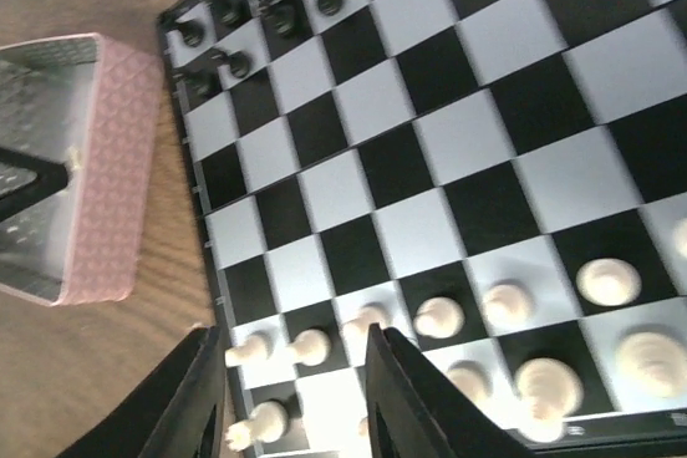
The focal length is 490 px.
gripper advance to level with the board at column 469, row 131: 120 mm
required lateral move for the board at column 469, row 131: right
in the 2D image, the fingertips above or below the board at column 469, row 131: below
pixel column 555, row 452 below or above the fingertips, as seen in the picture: below
